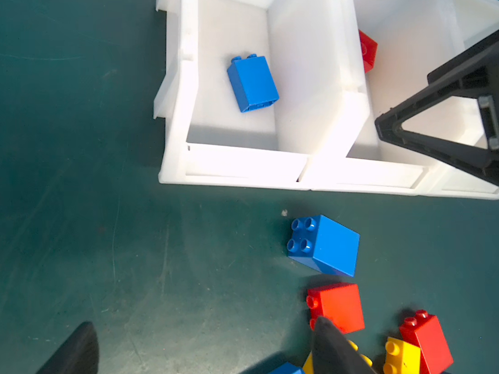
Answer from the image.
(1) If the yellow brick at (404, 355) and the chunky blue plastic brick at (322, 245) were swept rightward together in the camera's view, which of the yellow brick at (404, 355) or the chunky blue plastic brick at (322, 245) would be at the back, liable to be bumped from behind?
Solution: the chunky blue plastic brick
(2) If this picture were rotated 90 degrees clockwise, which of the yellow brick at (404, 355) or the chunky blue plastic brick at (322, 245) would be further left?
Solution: the yellow brick
